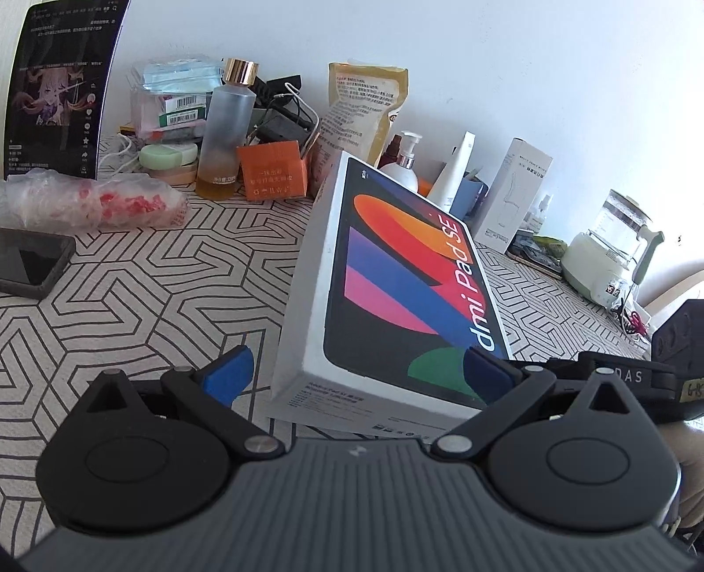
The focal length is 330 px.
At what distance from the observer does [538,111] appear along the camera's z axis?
0.56m

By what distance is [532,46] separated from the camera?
0.48 metres

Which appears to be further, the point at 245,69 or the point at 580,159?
the point at 580,159

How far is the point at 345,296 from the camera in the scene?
0.15 meters

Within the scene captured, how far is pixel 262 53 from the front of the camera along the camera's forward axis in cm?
48.3

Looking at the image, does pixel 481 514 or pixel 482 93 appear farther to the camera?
pixel 482 93

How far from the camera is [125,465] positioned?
0.04 metres

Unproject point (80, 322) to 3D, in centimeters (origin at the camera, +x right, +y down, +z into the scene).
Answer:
(-20.2, 3.7, 17.5)

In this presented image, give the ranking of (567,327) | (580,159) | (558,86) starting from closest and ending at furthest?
(567,327) → (558,86) → (580,159)

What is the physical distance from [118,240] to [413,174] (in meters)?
0.44

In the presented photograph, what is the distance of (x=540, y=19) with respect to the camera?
0.44m

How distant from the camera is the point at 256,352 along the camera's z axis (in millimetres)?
225

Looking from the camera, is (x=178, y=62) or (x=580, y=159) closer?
(x=178, y=62)

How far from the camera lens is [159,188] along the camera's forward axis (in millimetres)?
291

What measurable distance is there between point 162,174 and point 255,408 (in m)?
0.34

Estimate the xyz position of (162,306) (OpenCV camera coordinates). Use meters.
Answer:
(-0.153, 0.027, 0.226)

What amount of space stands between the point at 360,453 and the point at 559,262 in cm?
74.3

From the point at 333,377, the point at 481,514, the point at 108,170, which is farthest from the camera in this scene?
the point at 108,170

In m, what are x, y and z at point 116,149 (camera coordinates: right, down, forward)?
(-0.337, -0.173, 0.347)

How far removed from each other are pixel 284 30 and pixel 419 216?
48.3 cm

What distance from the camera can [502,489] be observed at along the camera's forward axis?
0.141 feet

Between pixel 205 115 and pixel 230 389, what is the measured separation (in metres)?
0.41

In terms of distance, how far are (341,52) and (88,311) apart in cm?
55.5
